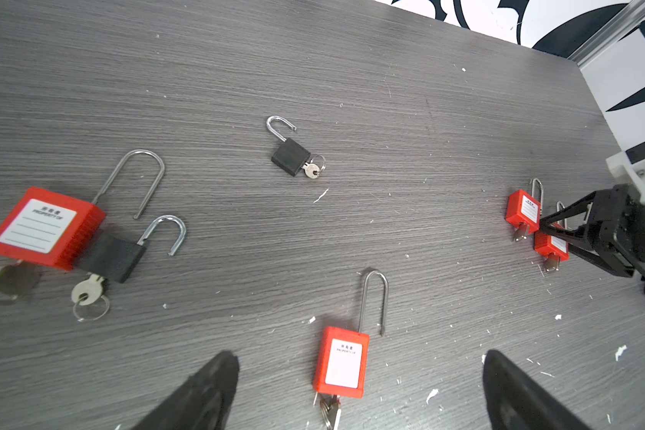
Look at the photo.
which way from the key seen at (x=551, y=264) are the jaws in the image, right or left? Answer: left
Relative to the key seen at (x=551, y=264), which way is the small black padlock seen at (x=290, y=157) in the photo: right or left? Answer: left
In the image, to move the key seen at (x=551, y=264) to the small black padlock seen at (x=290, y=157), is the direction down or up? Answer: up
